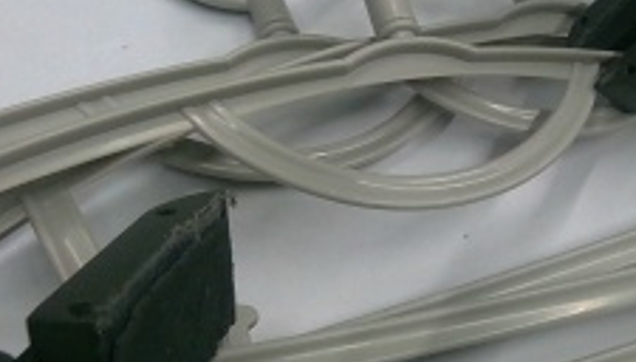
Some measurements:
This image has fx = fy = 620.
Pixel (247, 292) has a depth from the camera of 171 millimetres.
The difference in camera distance, pixel (380, 154) minus pixel (343, 346), is 39 millimetres.
In the depth comparison of pixel (448, 213) and pixel (131, 332), the closer one is pixel (131, 332).
The range from the camera to pixel (241, 343) is 156 millimetres.
Pixel (74, 267) appears at a camera distance of 150 millimetres.
The estimated distance from pixel (343, 346) to pixel (241, 343) is 25 millimetres.
The estimated distance from pixel (247, 292) to pixel (448, 213) is 64 millimetres.
